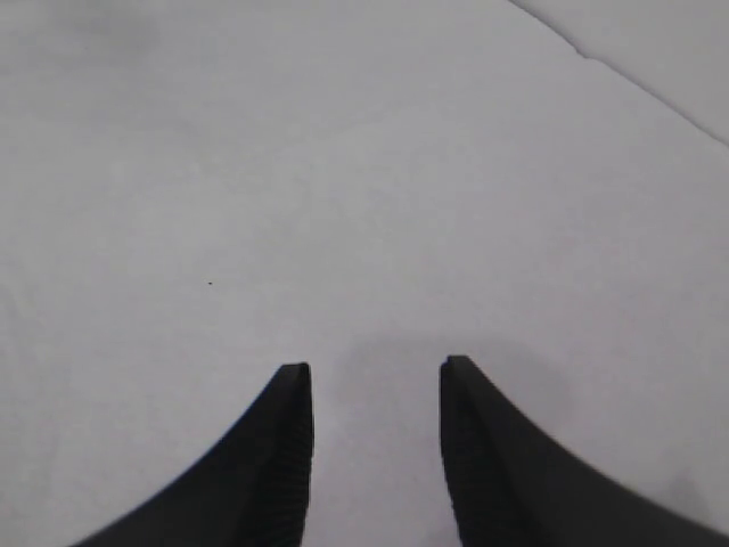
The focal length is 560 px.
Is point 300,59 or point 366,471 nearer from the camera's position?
point 366,471

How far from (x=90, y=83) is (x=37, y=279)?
0.171 meters

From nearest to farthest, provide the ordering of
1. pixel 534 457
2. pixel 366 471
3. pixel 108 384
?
pixel 534 457
pixel 366 471
pixel 108 384

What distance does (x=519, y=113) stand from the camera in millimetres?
359

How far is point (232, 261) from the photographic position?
0.268 m

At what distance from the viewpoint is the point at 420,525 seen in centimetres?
18.9

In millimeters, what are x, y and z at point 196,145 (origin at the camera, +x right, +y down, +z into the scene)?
(-103, -61, 330)

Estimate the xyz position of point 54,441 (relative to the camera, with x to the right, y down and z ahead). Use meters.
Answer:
(-0.116, 0.070, 0.206)

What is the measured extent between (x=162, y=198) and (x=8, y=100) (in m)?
0.149

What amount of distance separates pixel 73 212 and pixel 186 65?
150 mm

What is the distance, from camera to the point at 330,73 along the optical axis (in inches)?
15.27

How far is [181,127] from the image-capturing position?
34.2cm

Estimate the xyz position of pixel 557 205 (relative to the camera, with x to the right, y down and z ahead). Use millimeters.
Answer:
(99, -23, 301)

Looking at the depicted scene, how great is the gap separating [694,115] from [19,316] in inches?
15.32

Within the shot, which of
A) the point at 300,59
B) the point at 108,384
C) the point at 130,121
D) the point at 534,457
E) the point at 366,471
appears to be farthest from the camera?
the point at 300,59

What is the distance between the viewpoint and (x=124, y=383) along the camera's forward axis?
0.731 feet

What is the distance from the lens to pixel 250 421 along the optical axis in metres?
0.096

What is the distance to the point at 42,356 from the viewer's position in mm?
230

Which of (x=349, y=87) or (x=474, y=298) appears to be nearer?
(x=474, y=298)

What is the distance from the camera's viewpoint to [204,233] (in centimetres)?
28.1

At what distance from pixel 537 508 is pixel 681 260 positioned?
24.5 cm

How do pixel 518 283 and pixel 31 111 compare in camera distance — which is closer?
pixel 518 283

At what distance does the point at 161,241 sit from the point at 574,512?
0.247 meters
